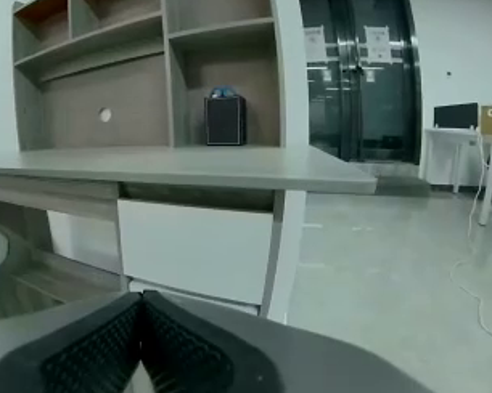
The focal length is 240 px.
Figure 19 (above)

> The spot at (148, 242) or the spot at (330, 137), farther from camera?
The farther one is the spot at (330, 137).
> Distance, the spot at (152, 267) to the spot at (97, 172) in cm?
Best guess: 15.1 cm.
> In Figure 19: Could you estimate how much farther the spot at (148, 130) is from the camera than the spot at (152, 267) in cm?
The spot at (148, 130) is farther by 36.7 cm.
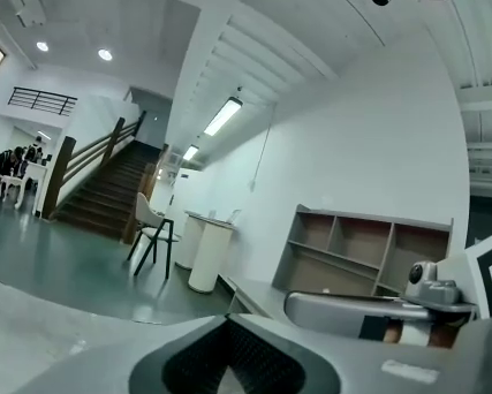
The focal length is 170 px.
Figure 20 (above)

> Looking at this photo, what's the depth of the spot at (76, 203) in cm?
Somewhere near 214.8 cm.
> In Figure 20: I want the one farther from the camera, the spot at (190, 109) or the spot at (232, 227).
The farther one is the spot at (190, 109).
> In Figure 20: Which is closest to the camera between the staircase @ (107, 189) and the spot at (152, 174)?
The spot at (152, 174).
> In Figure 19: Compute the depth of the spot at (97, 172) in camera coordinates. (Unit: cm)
24.4 cm from the camera.
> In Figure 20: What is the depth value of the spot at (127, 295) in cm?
Close to 94.0 cm.
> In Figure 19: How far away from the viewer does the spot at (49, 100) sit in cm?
About 65.7 cm from the camera.
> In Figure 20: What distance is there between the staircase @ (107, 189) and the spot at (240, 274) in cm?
Just about 299.8 cm.
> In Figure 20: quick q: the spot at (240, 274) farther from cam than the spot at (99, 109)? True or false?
false
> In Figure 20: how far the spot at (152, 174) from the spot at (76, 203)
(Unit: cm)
It comes to 152.8 cm.
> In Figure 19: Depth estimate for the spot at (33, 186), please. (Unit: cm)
Roughly 30.6 cm.
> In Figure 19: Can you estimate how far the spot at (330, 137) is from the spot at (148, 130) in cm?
It comes to 296.5 cm.
